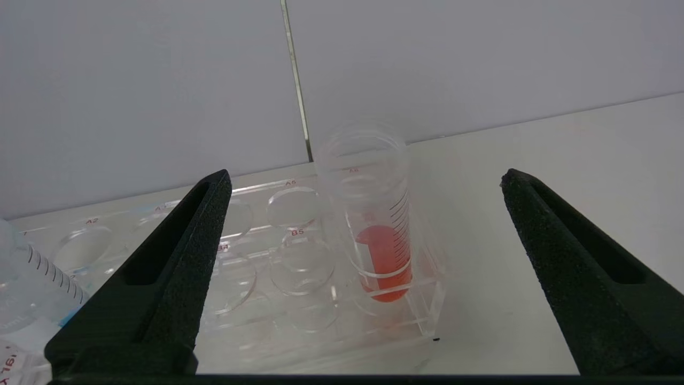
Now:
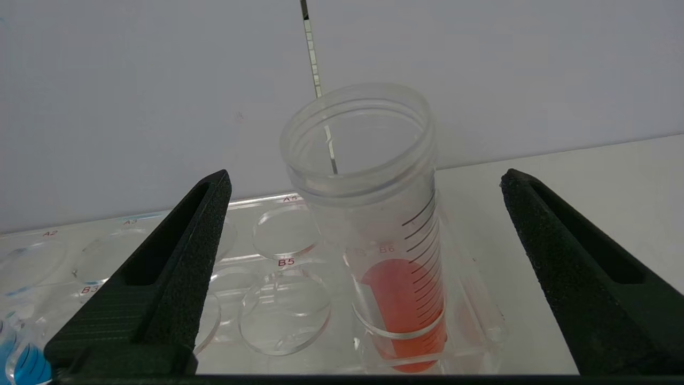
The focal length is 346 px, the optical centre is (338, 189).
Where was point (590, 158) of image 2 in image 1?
[522, 129]
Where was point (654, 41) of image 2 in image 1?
[568, 35]
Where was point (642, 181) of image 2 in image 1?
[558, 147]
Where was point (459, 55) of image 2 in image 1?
[415, 48]
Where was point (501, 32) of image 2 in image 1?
[450, 29]
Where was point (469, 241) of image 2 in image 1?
[425, 204]
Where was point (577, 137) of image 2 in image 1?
[512, 112]
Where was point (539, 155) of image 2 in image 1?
[481, 128]
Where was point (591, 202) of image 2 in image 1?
[519, 167]
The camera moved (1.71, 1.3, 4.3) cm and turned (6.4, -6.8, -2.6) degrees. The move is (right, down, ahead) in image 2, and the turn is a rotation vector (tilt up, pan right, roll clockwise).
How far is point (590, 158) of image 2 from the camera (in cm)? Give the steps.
In image 1: (522, 129)
Lens distortion: small
With the camera's turn undone = (522, 129) rotated by (-6.4, 6.8, 2.6) degrees = (578, 175)
Shift in y = 175 − 158 = 17 px
Pixels from centre = 175 − 189 = -14 px
Depth = (focal length × move down − pixels from centre × move ahead) / shift = (346 × 1.3 − (-14) × 4.3) / 17 = (449.8 − (-60.2)) / 17 = 510 / 17 = 30.0 cm
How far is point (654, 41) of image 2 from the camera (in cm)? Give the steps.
In image 1: (568, 35)
Lens distortion: small
With the camera's turn undone = (568, 35) rotated by (-6.4, 6.8, 2.6) degrees = (627, 79)
Shift in y = 79 − 41 = 38 px
Pixels from centre = 79 − 189 = -110 px
Depth = (focal length × move down − pixels from centre × move ahead) / shift = (346 × 1.3 − (-110) × 4.3) / 38 = (449.8 − (-473)) / 38 = 922.8 / 38 = 24.3 cm
